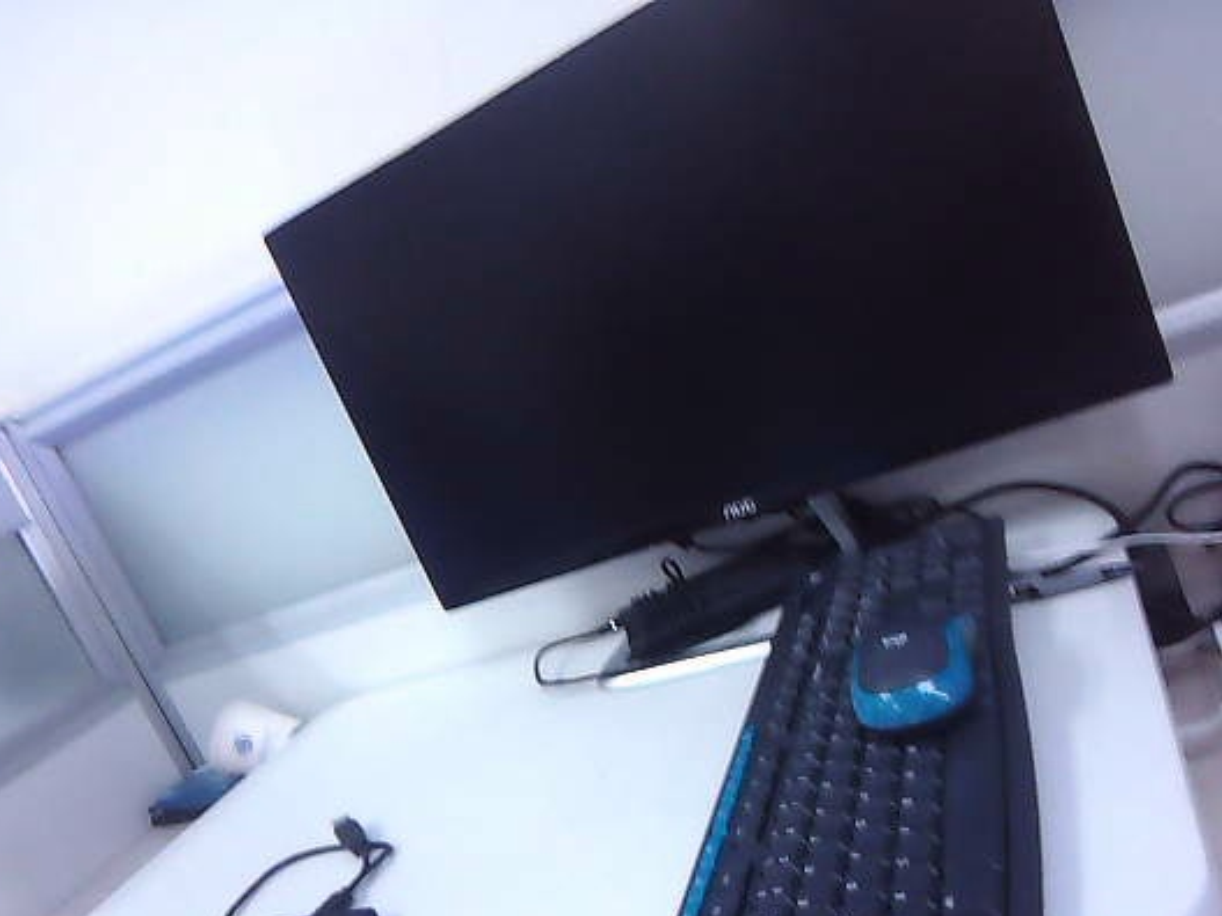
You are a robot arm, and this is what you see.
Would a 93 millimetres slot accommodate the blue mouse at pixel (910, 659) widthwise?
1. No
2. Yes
2
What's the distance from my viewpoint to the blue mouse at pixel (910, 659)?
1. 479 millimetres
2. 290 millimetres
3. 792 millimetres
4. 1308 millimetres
1
